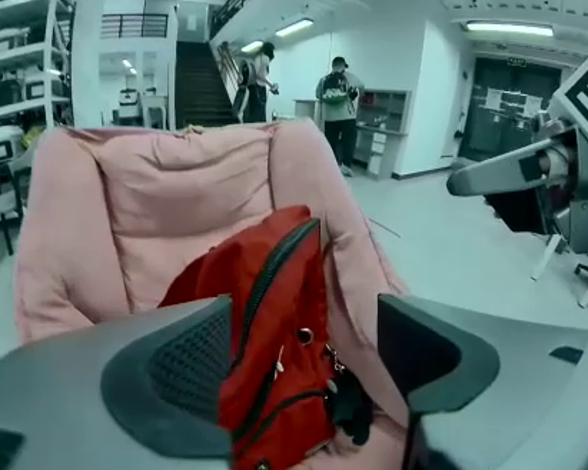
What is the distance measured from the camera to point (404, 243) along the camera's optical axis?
1.73 metres

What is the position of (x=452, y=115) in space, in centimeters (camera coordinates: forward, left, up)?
(319.3, -314.4, 226.7)

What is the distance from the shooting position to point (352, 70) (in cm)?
291.4

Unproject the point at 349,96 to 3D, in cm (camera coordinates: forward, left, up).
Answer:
(236.7, -71.8, 178.2)

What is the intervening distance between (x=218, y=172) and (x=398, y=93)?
10.565 feet

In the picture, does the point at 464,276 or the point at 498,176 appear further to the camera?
the point at 464,276

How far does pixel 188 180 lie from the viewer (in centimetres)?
40.0

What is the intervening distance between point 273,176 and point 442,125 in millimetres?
4243

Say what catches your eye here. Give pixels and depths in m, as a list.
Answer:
- pink padded armchair (178,207): 0.406 m

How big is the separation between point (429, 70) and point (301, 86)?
262.6 centimetres

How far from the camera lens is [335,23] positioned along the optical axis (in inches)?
108.30

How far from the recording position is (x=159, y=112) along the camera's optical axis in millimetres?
3461

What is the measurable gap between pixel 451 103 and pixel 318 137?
14.398ft

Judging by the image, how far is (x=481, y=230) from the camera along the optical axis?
74.60 inches

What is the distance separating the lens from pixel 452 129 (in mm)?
3443

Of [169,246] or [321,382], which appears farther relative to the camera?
[169,246]

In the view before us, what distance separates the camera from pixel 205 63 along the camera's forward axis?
4.52 metres
